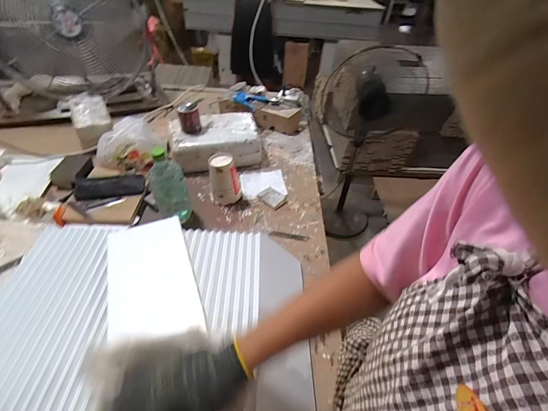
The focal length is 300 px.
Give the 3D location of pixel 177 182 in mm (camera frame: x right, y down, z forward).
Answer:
(-230, -54, 708)

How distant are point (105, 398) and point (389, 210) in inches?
69.55

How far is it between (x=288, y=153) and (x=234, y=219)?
32.5 centimetres

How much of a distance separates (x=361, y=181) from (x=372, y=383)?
1.854m

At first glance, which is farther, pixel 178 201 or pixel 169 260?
pixel 178 201

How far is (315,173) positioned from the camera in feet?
3.022

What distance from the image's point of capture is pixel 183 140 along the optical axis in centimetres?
87.5

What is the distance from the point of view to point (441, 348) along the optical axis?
192 mm

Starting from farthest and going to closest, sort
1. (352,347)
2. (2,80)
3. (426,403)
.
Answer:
(2,80) > (352,347) > (426,403)

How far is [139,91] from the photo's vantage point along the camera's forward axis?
1304 mm

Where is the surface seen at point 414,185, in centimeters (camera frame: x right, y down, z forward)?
(96.5, -13.7, 204.7)

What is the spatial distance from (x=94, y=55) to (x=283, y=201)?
0.836 metres

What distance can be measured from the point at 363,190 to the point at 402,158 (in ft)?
1.158

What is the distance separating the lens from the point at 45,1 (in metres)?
0.959

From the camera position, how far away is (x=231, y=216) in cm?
80.0

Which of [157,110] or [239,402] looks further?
[157,110]

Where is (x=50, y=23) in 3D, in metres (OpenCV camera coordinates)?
(-0.717, -0.585, 0.959)

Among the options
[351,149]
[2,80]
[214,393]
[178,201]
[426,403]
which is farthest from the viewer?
[351,149]

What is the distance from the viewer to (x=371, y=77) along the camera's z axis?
117.6cm

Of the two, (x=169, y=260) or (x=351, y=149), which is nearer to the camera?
(x=169, y=260)

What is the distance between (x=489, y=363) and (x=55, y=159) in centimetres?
113.8

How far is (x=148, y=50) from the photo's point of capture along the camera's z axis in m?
1.169

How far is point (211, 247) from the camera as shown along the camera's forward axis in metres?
0.579
